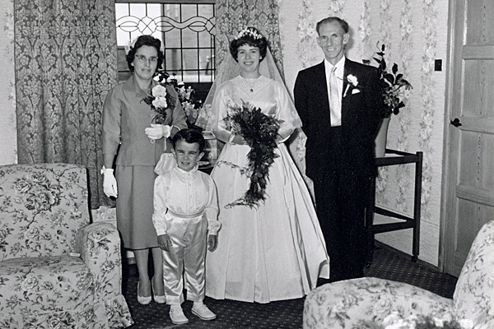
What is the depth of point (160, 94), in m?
3.779
